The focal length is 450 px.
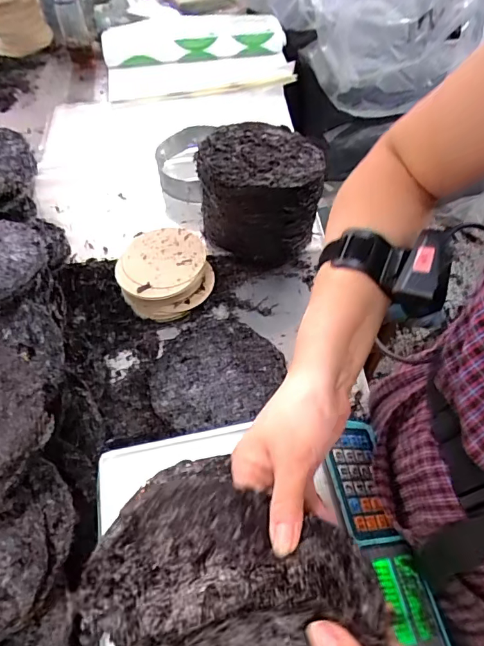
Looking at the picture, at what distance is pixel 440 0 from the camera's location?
4.976ft

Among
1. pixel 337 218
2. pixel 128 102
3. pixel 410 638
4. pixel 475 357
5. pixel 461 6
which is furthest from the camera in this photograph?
pixel 461 6

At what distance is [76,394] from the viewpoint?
0.643m

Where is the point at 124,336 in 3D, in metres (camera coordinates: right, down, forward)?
(-0.199, 0.022, 0.761)

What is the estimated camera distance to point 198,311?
2.596 ft

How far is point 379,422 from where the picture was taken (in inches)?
21.40

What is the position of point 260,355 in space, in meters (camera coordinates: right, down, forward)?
(0.030, 0.051, 0.714)

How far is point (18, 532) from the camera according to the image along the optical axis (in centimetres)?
48.5

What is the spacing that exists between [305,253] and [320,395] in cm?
59.4

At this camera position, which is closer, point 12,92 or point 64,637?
point 64,637

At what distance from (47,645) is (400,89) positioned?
5.896ft

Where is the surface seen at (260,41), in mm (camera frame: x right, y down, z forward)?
(56, -836, 1339)

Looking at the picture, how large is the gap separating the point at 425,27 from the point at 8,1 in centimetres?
131.0

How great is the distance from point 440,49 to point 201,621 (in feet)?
5.740

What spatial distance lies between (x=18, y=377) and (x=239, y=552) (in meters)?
0.372

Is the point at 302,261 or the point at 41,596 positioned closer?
the point at 41,596

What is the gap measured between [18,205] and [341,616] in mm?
752

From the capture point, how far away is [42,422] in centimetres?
47.5

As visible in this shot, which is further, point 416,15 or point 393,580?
point 416,15

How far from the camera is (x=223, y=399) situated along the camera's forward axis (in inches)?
26.62

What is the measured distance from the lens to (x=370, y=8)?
1.432 meters

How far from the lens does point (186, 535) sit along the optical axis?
26.3 cm

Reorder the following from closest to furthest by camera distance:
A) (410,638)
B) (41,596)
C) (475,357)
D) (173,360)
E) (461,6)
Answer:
1. (475,357)
2. (410,638)
3. (41,596)
4. (173,360)
5. (461,6)
